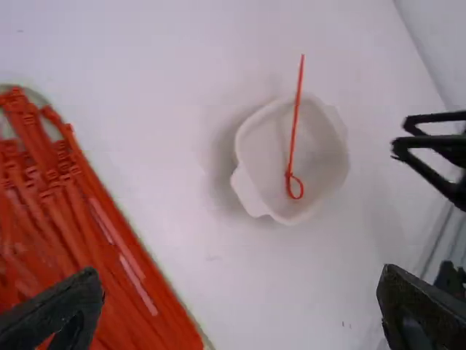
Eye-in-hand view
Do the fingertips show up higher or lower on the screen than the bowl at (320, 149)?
lower
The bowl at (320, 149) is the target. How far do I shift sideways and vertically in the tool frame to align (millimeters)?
128 millimeters right; 85 millimeters down
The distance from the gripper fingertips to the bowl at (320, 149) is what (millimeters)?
roughly 385 millimeters
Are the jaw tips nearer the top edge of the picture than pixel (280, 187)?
no
